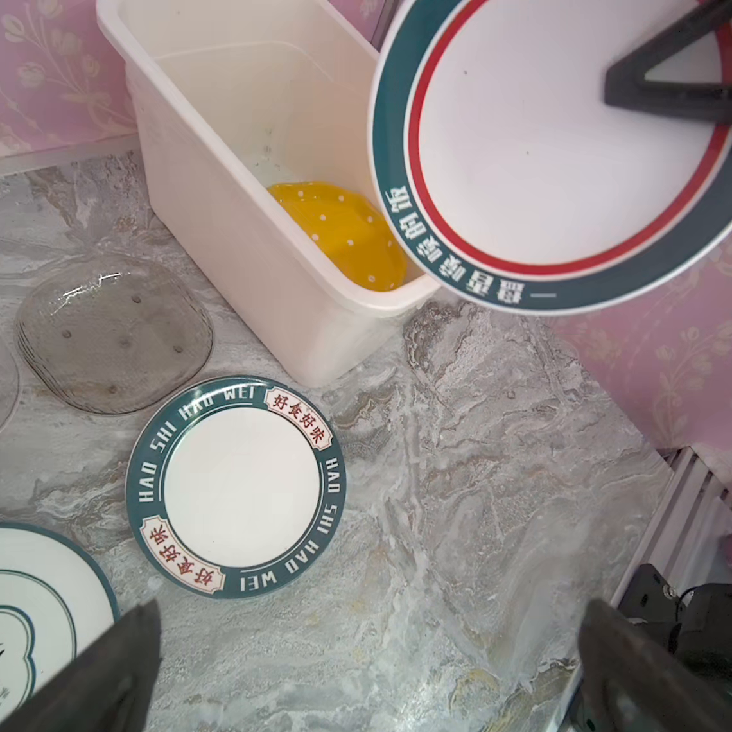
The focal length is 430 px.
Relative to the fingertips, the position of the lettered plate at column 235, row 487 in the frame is higher.
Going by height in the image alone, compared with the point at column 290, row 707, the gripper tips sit higher.
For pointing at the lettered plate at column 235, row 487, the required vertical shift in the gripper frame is down.
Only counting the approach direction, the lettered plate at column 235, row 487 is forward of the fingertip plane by 23.5 centimetres.
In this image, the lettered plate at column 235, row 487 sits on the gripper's left.
